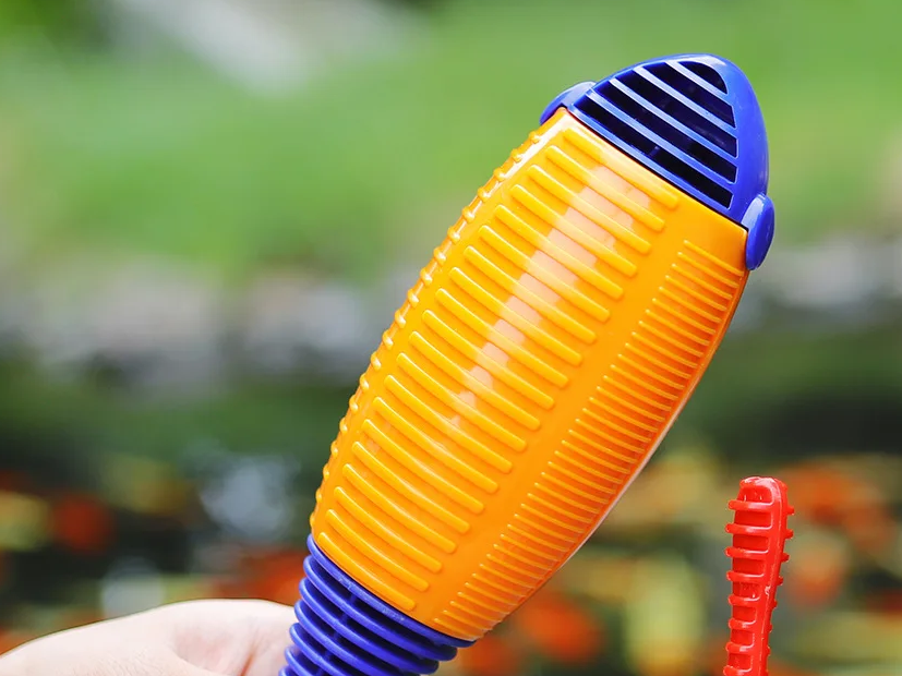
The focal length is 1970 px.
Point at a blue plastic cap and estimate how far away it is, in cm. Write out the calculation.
Pixel: (687, 134)
Opposite edges: (611, 76), (771, 206)
Size in pixels = √((771 - 611)² + (206 - 76)²) = 206 px
Physical size ≈ 5.2 cm
Distance from the camera = focal length · physical size / size in pixels = 1970 · 5.2 / 206 = 49.7 cm
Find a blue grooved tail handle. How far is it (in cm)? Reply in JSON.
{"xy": [335, 663], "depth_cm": 54.3}
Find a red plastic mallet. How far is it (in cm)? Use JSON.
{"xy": [747, 642], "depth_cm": 51.2}
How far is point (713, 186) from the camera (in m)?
0.495
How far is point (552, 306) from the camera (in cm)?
49.4
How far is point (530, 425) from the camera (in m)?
0.500
